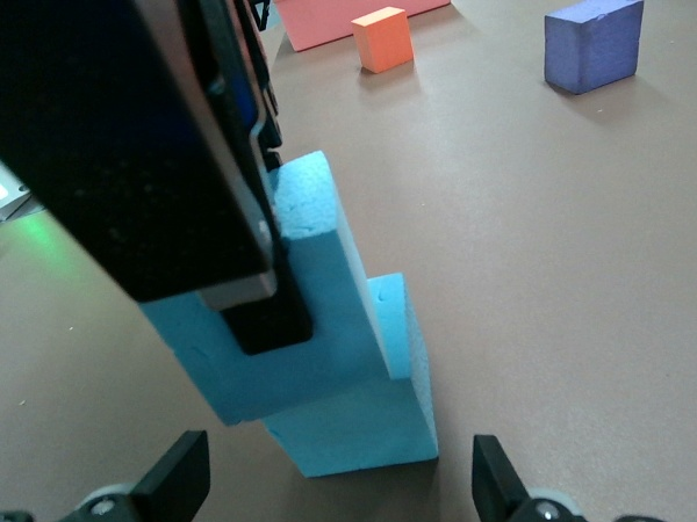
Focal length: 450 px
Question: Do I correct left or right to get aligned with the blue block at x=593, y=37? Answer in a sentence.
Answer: Horizontally, the blue block at x=593, y=37 is offset from the gripper to the right.

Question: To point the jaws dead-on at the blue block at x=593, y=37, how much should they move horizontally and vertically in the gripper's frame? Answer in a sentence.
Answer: To center the blue block at x=593, y=37 on the tool axis, the gripper moves 0.201 meters to the right and 0.242 meters up.

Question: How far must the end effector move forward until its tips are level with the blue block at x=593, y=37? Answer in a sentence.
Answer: For the fingertips to be even with the blue block at x=593, y=37, the arm must advance 0.247 meters.

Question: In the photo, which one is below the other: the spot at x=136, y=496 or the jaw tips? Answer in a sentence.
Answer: The spot at x=136, y=496 appears below the jaw tips in the photo.

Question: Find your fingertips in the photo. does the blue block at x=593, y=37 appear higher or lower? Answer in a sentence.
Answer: In the photo, the blue block at x=593, y=37 appears higher than the fingertips.

